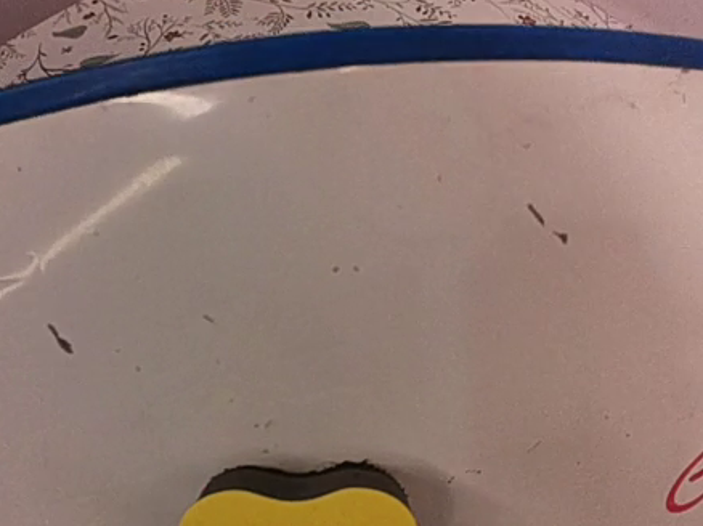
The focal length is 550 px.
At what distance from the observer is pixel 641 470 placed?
10.6cm

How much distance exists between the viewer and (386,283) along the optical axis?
0.086m

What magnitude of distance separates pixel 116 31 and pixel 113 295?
37.8 cm

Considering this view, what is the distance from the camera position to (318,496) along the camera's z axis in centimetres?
7.7

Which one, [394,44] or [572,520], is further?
[572,520]

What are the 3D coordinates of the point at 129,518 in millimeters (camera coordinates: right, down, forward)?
(-43, 50, 92)

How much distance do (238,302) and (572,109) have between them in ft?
0.203

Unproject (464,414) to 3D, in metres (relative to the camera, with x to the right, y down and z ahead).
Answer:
(0.021, 0.027, 0.095)

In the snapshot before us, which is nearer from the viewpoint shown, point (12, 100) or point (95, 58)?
point (12, 100)

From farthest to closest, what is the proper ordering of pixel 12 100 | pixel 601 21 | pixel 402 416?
pixel 601 21 > pixel 402 416 > pixel 12 100

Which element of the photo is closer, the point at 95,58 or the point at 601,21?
the point at 95,58

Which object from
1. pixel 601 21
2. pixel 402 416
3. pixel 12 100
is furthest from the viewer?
pixel 601 21

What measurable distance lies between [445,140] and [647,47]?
0.042 m

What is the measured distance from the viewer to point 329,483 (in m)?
0.081

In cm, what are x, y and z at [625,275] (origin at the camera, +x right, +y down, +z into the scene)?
(5.0, 0.1, 9.2)

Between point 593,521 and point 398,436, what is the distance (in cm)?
5.7

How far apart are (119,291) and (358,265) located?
38mm

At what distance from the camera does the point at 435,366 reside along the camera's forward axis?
91mm

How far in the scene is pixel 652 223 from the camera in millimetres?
90

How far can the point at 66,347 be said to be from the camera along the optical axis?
0.082 m

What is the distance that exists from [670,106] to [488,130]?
0.120ft

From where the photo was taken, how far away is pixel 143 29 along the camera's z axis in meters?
0.376

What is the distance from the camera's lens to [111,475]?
0.089 meters
